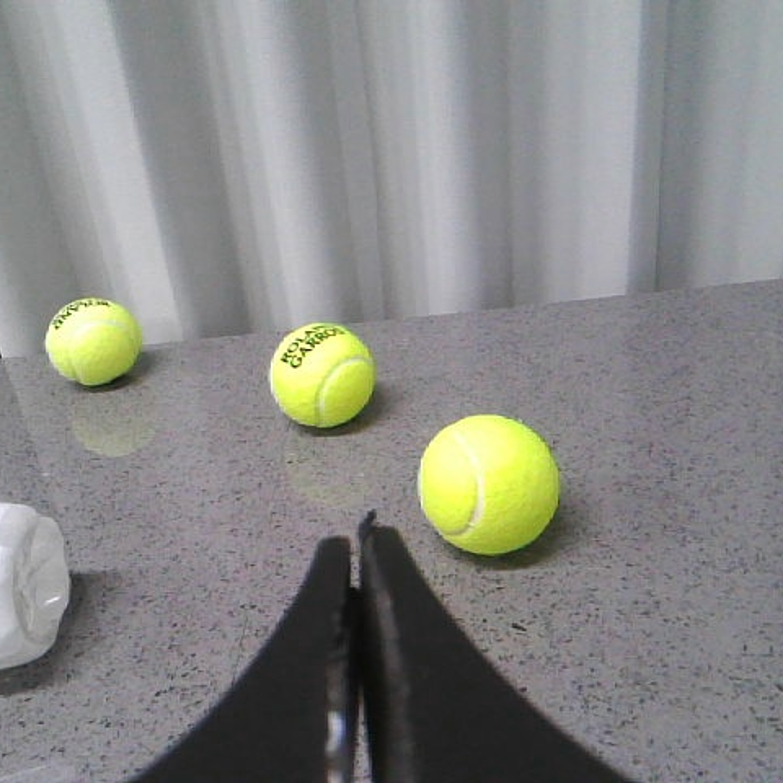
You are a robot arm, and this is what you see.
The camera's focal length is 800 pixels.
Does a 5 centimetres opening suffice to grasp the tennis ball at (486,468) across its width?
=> No.
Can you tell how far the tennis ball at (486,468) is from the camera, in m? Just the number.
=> 0.364
